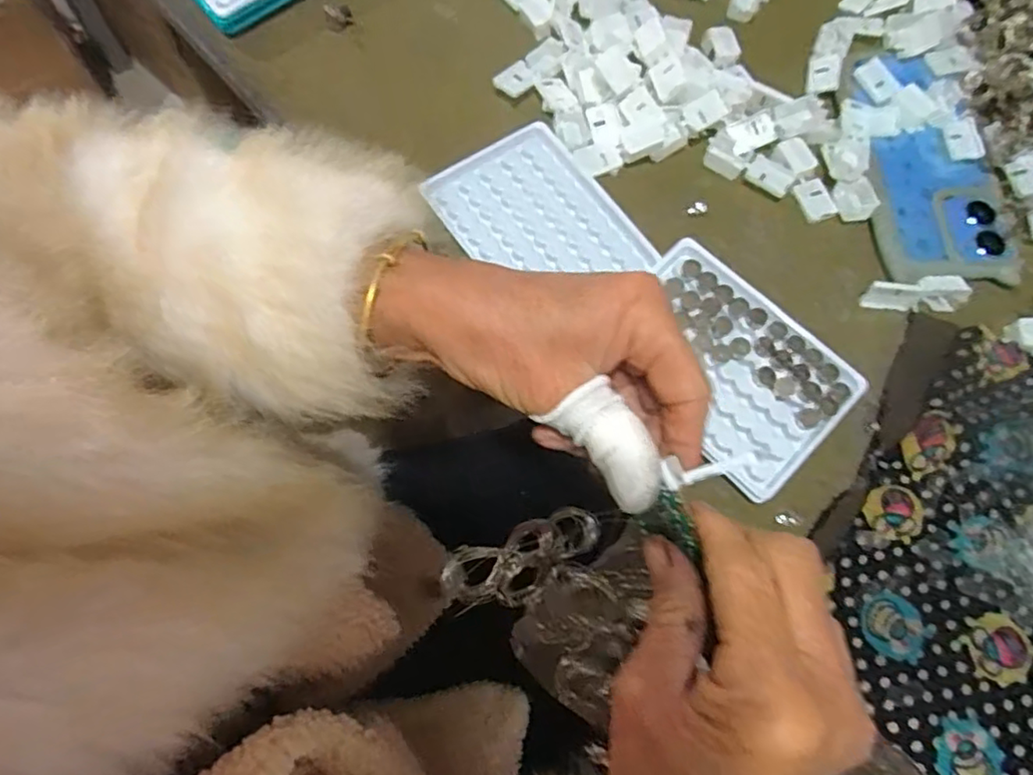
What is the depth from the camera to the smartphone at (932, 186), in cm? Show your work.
Edge pixels: (911, 58), (917, 281)
Physical span across the view ≈ 14.1 cm
Span in the image = sqrt((917 - 911)^2 + (281 - 58)^2) = 223 px
Focal length ≈ 620 px
Depth = focal length * physical span / span in the image = 620 * 14.1 / 223 = 39.2 cm
